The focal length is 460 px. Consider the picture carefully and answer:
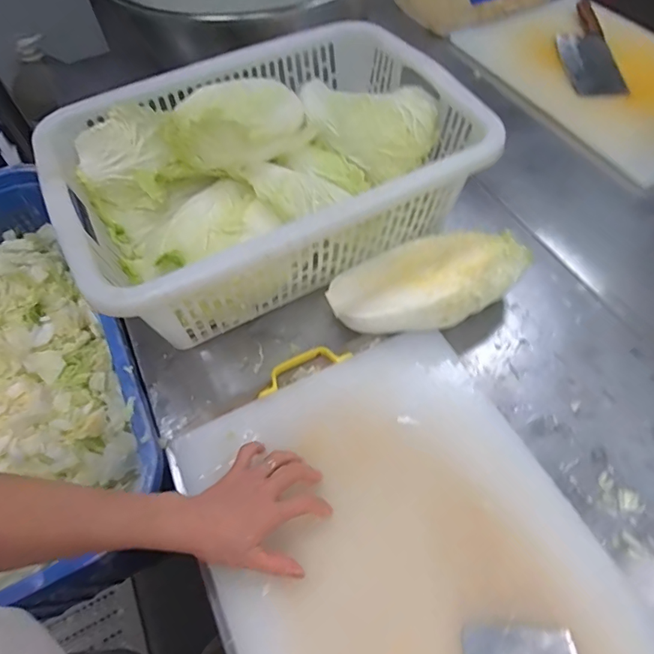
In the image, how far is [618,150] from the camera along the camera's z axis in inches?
31.09

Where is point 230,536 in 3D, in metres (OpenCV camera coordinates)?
(-0.086, 0.187, 0.407)

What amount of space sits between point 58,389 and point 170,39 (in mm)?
681

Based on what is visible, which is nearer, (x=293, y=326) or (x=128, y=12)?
(x=293, y=326)

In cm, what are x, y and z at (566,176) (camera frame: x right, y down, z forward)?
(40.3, -25.4, 77.0)

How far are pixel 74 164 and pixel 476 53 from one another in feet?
2.62

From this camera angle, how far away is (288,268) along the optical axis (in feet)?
1.82

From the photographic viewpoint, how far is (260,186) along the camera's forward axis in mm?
604

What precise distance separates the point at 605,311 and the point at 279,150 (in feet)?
1.63

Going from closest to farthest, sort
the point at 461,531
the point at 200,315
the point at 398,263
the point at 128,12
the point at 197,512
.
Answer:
the point at 197,512 < the point at 461,531 < the point at 200,315 < the point at 398,263 < the point at 128,12

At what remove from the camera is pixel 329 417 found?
0.52 metres

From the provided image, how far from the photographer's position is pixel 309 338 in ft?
2.03

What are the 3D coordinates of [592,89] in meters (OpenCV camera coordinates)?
(0.502, -0.450, 0.866)

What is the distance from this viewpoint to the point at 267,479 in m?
0.46

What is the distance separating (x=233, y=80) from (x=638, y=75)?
76.7 centimetres

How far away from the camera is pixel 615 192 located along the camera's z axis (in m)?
0.75

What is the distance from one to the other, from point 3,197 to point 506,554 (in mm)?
931

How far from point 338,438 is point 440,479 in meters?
0.12

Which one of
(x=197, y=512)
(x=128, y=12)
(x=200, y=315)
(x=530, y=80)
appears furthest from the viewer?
(x=530, y=80)

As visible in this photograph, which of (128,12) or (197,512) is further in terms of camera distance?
(128,12)

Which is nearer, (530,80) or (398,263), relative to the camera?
(398,263)

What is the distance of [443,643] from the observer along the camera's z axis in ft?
1.44

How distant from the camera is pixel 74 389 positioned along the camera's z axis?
2.038 ft
